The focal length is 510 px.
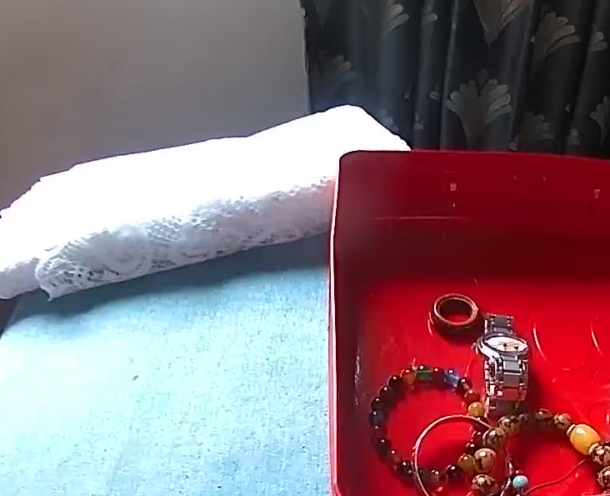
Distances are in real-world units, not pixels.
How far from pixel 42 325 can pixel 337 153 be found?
0.240 meters

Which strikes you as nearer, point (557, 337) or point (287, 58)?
point (557, 337)

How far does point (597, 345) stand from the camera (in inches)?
10.29

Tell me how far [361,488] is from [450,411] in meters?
0.063

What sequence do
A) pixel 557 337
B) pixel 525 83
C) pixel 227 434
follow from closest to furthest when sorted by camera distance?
pixel 227 434 < pixel 557 337 < pixel 525 83

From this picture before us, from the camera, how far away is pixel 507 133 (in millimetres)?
821

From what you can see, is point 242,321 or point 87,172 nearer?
point 242,321

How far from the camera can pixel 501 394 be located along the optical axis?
0.220 metres

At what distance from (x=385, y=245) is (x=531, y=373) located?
0.131 meters

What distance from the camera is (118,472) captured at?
23.5 centimetres

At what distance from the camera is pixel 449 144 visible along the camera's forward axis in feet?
2.796

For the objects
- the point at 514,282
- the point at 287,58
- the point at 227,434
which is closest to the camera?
the point at 227,434

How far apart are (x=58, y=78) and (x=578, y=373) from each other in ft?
3.719

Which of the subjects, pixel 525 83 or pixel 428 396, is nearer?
pixel 428 396

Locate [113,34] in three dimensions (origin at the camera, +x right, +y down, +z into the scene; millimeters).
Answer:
(-402, -456, 942)

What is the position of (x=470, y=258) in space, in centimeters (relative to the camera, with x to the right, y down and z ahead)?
(10.8, 0.5, 32.6)

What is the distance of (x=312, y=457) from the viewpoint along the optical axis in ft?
0.752

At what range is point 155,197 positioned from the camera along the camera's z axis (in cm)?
35.3

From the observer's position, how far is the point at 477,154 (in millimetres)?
303

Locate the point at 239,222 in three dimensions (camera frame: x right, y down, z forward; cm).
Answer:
(-4.3, -1.8, 33.3)

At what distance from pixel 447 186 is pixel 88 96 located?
38.01 inches

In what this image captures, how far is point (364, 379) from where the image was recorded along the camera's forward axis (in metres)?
0.260

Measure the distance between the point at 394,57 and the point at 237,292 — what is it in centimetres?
60.1
